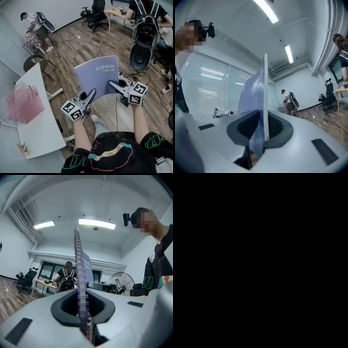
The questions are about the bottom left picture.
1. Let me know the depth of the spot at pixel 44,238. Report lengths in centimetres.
265.5 centimetres
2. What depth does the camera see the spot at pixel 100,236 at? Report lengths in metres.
2.442 metres
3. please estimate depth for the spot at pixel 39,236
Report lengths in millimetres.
2272 millimetres
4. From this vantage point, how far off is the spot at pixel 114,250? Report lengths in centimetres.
280.4 centimetres
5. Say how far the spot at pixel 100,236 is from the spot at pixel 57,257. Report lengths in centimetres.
250.2 centimetres
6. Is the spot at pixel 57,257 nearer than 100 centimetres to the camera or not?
no
